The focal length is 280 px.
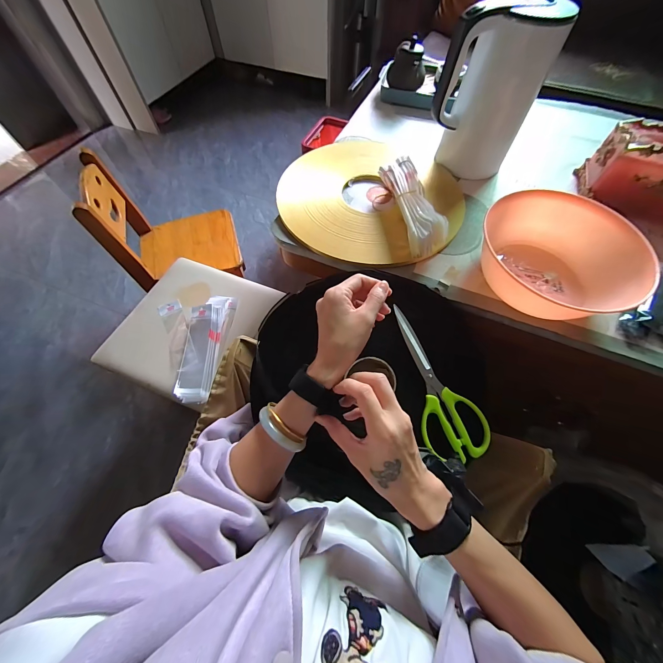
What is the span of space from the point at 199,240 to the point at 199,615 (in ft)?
3.088

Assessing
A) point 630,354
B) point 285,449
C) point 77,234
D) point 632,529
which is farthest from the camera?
point 77,234

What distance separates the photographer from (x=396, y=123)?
2.399ft

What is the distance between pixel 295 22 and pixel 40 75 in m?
1.441

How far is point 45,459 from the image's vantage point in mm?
832

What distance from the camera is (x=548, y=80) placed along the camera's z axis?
1.160m

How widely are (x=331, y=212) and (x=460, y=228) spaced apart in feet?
0.838

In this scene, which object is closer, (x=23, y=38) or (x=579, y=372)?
(x=579, y=372)

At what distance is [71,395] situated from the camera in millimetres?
940

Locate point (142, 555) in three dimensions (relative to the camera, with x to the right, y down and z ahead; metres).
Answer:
(-0.144, 0.171, 0.215)

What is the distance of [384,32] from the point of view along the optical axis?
1279 mm

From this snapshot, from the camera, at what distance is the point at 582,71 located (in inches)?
47.06

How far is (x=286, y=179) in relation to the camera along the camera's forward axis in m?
0.602

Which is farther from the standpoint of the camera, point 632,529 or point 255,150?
point 255,150

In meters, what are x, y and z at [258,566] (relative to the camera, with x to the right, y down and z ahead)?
(-0.058, 0.187, 0.224)

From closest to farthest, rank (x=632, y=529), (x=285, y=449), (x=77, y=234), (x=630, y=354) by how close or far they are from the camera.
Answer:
(x=285, y=449) → (x=630, y=354) → (x=632, y=529) → (x=77, y=234)

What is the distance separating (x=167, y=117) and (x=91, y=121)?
1.648ft

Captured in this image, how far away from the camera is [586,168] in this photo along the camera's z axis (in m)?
0.612

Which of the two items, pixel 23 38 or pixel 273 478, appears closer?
pixel 273 478

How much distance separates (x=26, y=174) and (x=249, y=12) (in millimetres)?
1548

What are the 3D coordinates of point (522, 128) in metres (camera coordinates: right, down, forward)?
(0.541, -0.573, 0.798)

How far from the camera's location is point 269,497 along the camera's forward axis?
0.968 ft

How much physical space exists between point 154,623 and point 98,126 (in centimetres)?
262.0
